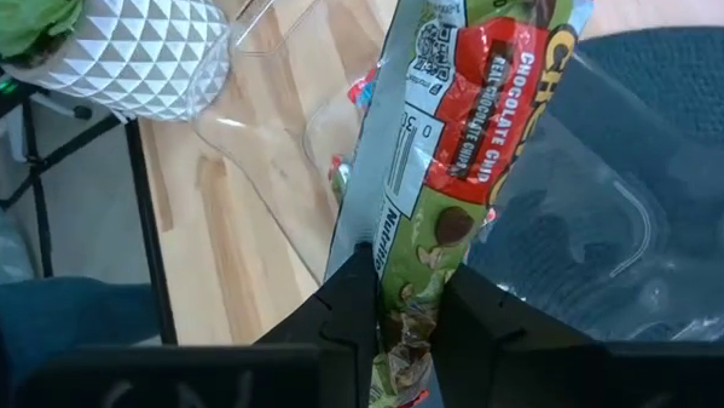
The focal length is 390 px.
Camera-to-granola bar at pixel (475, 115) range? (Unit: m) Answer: 0.06
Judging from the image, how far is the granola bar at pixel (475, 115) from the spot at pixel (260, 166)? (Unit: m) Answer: 0.29
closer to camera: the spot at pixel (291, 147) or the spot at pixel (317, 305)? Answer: spot at pixel (317, 305)
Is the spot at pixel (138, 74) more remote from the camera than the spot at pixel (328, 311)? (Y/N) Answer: Y
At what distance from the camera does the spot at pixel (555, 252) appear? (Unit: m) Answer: 0.23
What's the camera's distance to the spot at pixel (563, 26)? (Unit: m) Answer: 0.06
